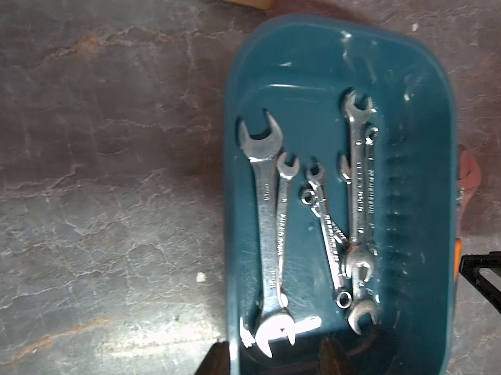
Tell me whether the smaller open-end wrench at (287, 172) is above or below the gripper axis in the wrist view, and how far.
Up 0.7cm.

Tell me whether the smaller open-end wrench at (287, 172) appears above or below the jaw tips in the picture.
Above.

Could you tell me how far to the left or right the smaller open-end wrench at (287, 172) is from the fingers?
Right 1.0cm.

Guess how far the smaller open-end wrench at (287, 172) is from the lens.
~21.7cm.

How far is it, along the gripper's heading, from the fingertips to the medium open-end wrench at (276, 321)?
~8.7cm.

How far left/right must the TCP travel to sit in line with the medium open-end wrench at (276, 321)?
Right 0.1cm.

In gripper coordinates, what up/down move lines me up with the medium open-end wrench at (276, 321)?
Down 8.7cm.

